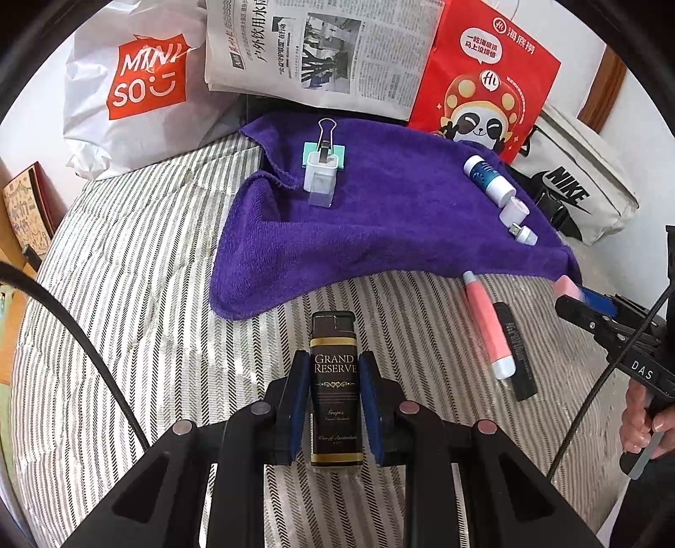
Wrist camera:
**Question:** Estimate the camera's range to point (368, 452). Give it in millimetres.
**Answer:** 115 mm

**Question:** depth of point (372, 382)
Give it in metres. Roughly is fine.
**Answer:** 0.09 m

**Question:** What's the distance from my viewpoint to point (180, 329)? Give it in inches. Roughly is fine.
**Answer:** 5 in

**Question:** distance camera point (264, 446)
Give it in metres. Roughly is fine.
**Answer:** 0.06 m

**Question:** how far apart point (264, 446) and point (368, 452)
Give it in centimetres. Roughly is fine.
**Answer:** 8 cm

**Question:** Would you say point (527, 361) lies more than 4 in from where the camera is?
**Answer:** Yes

